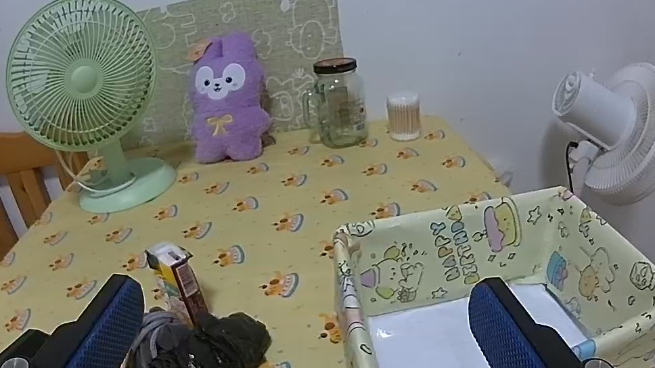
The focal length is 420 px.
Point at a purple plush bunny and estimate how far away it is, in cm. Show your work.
Location: (231, 124)
Edges: (193, 99), (260, 94)
Size in pixels = √((260 - 193)² + (99 - 94)²) = 67 px
Real size ≈ 11.6 cm
Distance = focal length · real size / size in pixels = 420 · 11.6 / 67 = 72.7 cm
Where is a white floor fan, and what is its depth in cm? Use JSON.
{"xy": [630, 120], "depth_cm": 59.4}
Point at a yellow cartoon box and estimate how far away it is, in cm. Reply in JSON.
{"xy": [411, 261], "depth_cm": 29.7}
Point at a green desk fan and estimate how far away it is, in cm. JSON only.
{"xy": [80, 59], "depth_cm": 46.7}
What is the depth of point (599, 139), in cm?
63.7
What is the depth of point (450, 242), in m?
0.29
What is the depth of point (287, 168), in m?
0.65
